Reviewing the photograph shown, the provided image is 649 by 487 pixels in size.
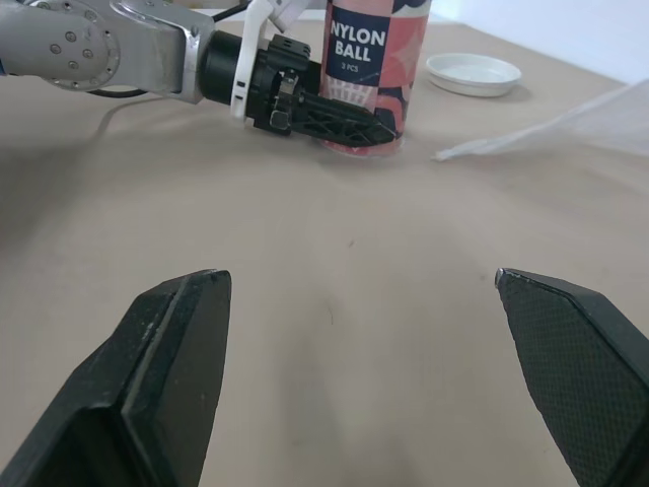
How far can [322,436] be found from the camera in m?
0.130

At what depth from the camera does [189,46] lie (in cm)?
25.9

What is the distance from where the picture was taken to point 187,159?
26.8 centimetres

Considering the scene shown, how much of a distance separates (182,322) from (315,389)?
0.288ft

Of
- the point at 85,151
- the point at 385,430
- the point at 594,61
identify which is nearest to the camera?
the point at 385,430

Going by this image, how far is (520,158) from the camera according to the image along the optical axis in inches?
11.78

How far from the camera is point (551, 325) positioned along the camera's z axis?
0.079 meters

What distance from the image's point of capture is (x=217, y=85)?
275 mm

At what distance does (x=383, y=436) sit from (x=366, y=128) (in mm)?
201

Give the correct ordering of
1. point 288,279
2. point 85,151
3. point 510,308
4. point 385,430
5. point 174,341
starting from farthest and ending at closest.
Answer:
point 85,151, point 288,279, point 385,430, point 510,308, point 174,341

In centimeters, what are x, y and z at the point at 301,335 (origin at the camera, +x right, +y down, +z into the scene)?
(-1.0, 3.7, 16.2)

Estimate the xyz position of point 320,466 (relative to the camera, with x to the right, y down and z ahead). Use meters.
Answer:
(-0.002, 0.069, 0.123)

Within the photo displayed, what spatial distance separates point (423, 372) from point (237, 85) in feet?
0.705

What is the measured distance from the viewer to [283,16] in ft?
0.825

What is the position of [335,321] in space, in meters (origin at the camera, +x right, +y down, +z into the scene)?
(0.003, 0.033, 0.169)

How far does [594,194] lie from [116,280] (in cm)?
29.4

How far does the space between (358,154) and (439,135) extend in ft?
0.268

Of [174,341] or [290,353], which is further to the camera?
[290,353]

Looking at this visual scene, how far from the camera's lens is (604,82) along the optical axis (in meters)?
0.491

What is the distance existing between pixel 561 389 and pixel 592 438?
0.033ft

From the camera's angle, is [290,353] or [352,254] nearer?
[290,353]

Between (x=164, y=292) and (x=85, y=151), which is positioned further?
(x=85, y=151)

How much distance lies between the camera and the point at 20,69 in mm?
243
